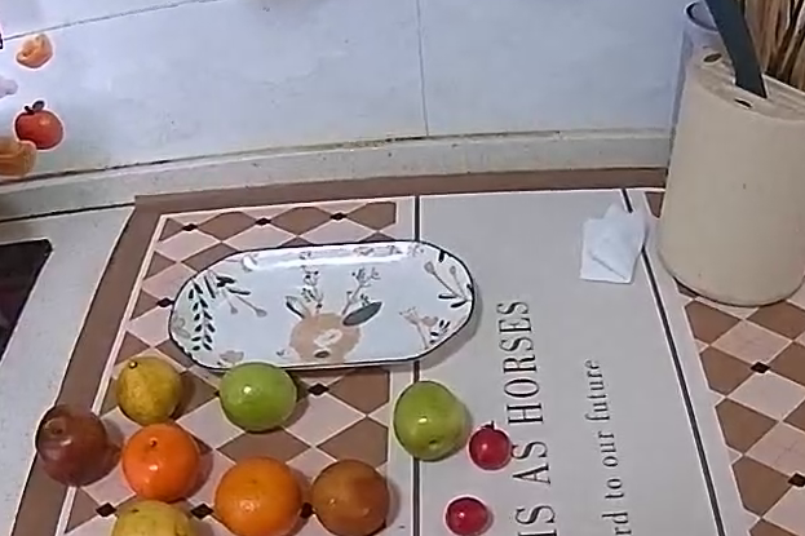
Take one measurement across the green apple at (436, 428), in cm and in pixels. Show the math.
Physical size: about 5.8 cm
Edge pixels: (402, 393), (456, 448)
Apparent size = sqrt((456 - 402)^2 + (448 - 393)^2) = 77 px
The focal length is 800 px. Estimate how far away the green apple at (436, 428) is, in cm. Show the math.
Depth = focal length * physical size / apparent size = 800 * 5.8 / 77 = 60.3 cm
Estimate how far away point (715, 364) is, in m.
0.670
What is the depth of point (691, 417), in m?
0.632
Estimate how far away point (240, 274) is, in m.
0.759
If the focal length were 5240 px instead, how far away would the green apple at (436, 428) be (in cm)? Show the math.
Depth = focal length * physical size / apparent size = 5240 * 5.8 / 77 = 394.7 cm
